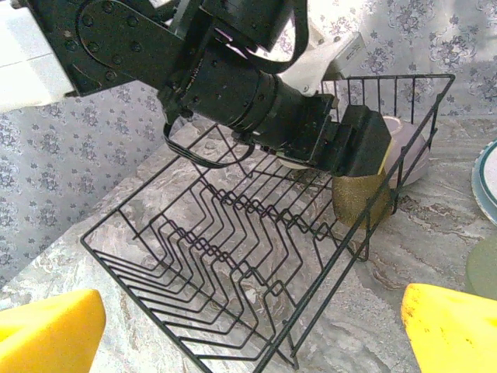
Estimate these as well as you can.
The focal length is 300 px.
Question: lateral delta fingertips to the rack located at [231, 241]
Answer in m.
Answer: left by 0.028 m

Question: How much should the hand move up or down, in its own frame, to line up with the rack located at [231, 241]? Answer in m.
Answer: down by 0.209 m

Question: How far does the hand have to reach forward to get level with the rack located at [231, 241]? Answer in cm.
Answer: 32.6 cm

